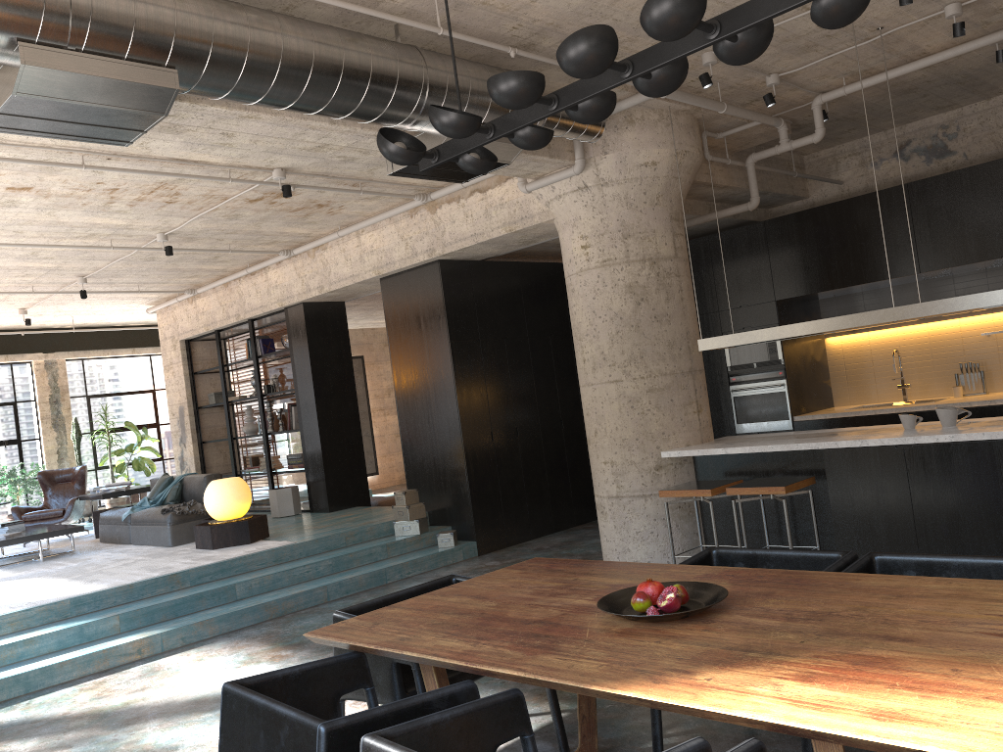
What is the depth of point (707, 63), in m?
6.165
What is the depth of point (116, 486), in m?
10.922
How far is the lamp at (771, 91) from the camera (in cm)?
687.7
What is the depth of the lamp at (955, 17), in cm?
590.7
